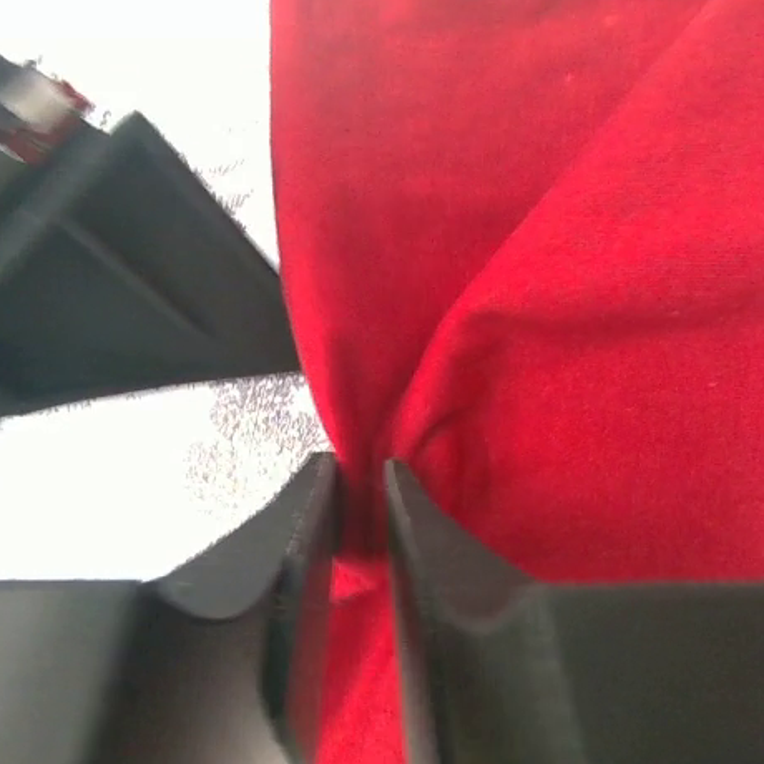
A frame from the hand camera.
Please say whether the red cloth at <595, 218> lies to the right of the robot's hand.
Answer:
Yes
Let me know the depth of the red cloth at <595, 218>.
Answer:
14.3 cm
